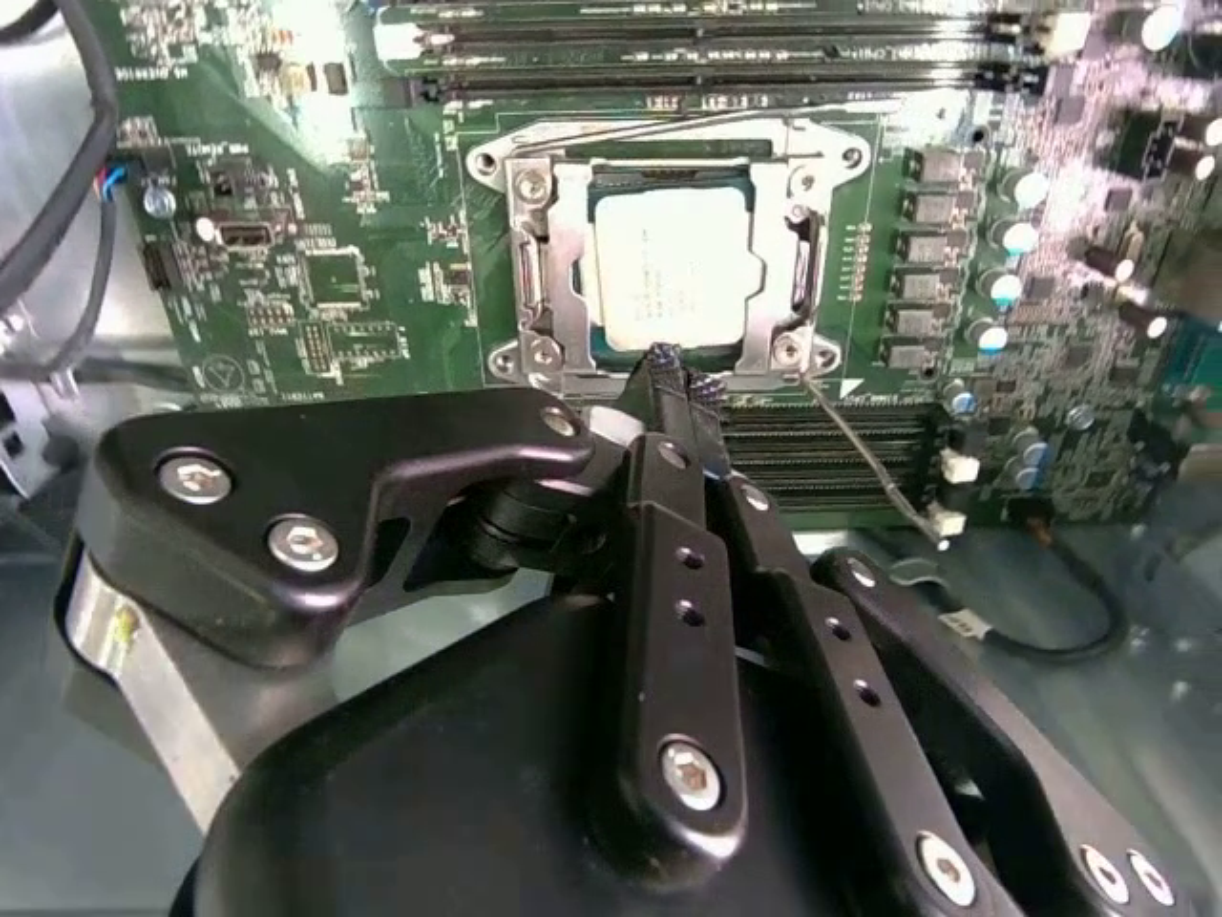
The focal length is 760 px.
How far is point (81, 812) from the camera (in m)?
0.172
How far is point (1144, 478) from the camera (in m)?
0.240
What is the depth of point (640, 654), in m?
0.072
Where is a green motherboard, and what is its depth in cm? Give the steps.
Position in the image: (919, 211)
Endpoints: (146, 263), (1207, 263)
Size in pixels = 1207 − 146 = 1061 px
Actual size ≈ 28.0 cm
Distance = focal length × actual size / size in pixels = 760 × 28.0 / 1061 = 20.1 cm
